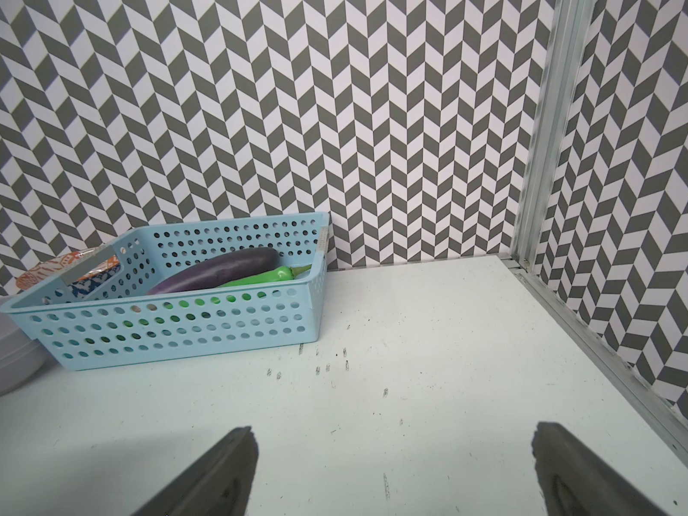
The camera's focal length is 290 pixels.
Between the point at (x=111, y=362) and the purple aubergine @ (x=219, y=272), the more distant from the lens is the purple aubergine @ (x=219, y=272).
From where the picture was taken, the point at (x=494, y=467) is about 20.7 cm away.
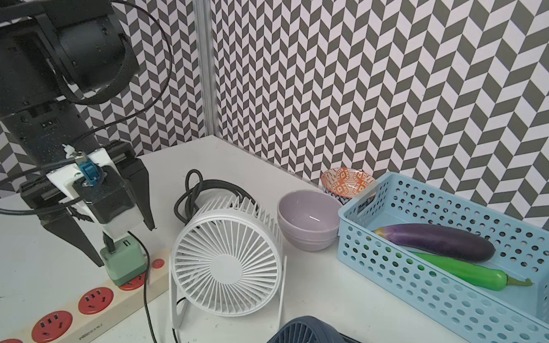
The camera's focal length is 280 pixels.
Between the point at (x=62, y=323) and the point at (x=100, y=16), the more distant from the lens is the point at (x=62, y=323).
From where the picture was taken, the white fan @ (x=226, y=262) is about 30.3 cm away.
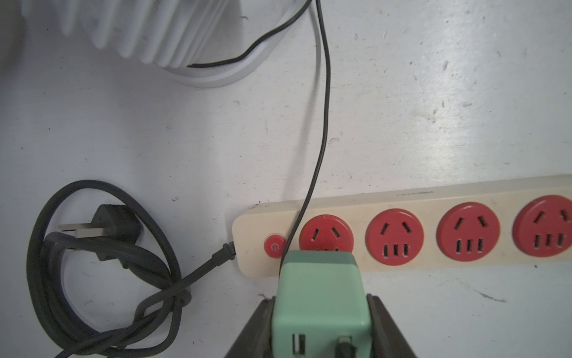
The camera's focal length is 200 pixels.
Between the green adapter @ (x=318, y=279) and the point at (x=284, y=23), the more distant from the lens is the point at (x=284, y=23).
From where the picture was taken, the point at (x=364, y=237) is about 13.2 cm away.
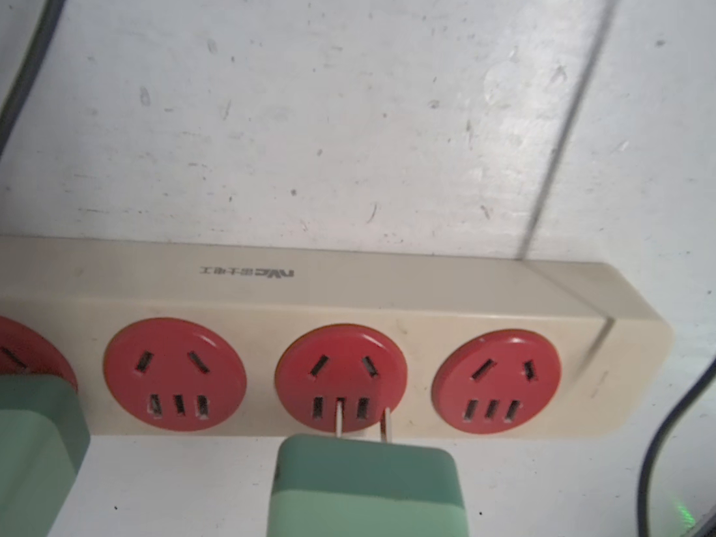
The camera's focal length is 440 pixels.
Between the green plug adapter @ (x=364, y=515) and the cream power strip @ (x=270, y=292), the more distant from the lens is the cream power strip.
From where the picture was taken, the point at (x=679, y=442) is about 22.0 cm away.
